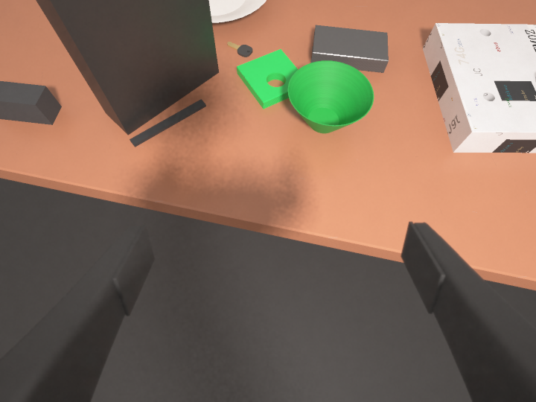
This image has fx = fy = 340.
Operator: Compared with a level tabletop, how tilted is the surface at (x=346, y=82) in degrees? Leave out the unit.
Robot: 61
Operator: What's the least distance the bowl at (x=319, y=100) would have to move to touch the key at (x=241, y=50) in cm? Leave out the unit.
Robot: 10.7
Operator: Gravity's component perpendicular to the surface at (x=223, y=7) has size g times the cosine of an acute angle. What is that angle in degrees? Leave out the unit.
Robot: 0
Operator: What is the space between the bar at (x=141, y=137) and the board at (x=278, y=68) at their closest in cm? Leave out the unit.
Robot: 5.9
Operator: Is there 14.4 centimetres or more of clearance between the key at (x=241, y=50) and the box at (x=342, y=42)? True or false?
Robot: False
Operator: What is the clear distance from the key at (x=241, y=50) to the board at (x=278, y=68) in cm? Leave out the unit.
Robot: 2.0
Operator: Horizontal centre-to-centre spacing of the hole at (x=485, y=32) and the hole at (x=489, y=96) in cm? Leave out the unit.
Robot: 11.1
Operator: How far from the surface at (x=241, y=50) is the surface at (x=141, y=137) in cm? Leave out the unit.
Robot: 18.2
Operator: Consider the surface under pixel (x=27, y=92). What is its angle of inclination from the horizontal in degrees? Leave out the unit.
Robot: 0
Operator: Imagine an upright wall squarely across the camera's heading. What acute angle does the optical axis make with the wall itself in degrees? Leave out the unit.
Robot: 26
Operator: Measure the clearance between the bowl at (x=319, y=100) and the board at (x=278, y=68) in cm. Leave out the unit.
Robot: 2.3
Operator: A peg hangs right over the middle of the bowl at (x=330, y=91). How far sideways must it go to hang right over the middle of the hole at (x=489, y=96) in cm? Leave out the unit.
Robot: 18.2
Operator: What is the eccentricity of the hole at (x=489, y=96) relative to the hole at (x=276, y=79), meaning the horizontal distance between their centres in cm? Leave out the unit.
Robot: 24.4
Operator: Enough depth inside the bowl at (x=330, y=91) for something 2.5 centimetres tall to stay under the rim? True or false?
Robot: True
